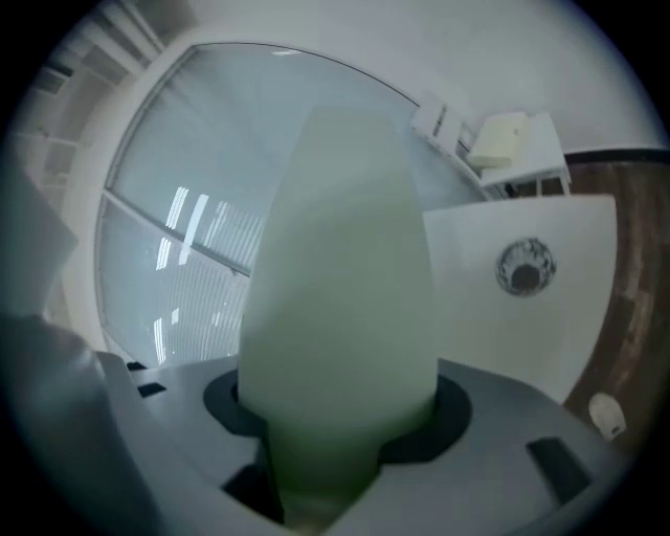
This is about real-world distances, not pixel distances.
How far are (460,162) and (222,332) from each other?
4.411 feet

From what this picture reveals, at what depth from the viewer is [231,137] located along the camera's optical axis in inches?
18.35

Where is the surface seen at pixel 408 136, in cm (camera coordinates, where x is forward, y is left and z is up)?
(54.8, -32.8, 58.3)

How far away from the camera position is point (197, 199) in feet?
1.642

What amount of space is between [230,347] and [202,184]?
754mm

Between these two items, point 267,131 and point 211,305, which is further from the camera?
point 211,305

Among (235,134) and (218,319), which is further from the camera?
(218,319)

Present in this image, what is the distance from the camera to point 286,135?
49.8 cm

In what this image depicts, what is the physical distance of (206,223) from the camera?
529 millimetres

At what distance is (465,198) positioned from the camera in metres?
0.646

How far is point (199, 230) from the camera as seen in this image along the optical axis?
530 millimetres

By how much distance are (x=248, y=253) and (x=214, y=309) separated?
0.323 meters

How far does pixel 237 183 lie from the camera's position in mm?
515

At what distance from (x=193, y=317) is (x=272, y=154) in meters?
0.822

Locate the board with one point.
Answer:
(336,294)

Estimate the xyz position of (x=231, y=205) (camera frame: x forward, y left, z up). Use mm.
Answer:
(530, 403, 240)

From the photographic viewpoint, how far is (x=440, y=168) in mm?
597
